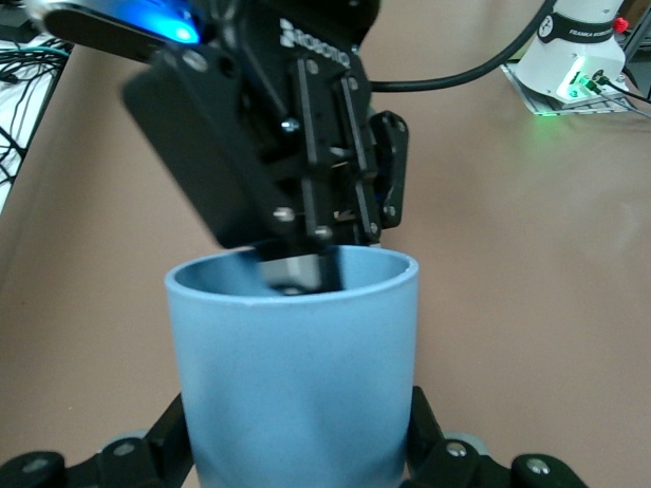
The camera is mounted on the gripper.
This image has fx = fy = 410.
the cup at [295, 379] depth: 3.8in
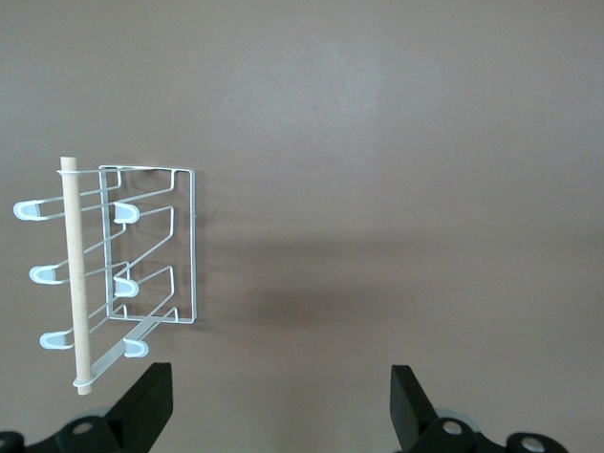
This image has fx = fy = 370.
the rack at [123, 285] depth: 15.2in
